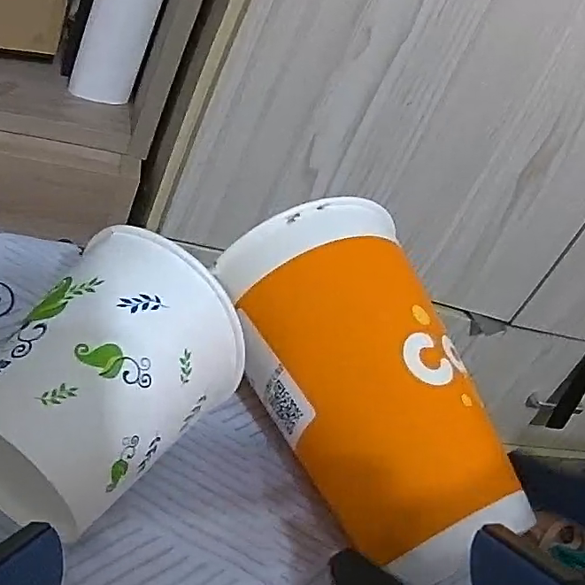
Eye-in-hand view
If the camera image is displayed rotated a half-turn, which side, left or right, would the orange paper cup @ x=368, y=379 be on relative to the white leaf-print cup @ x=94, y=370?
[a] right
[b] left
b
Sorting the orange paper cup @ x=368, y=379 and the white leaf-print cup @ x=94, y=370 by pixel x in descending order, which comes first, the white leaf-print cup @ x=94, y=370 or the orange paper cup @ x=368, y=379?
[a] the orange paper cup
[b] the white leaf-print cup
a
